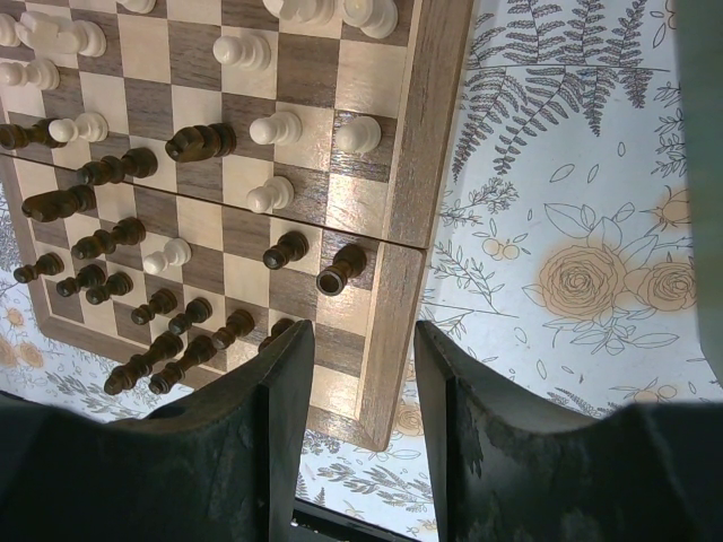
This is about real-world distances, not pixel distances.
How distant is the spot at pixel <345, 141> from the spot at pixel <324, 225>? It's about 5.7 centimeters.
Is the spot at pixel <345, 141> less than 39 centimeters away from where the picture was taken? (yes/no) yes
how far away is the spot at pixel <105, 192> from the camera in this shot Somewhere near 27.0 centimeters.
